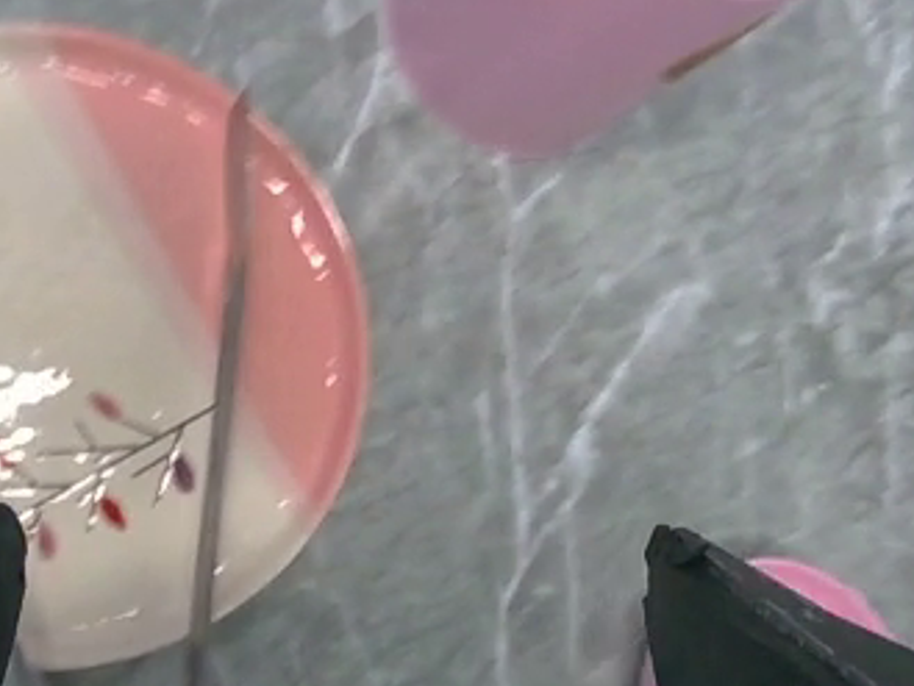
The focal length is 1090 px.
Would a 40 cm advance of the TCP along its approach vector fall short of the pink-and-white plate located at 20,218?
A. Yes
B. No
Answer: B
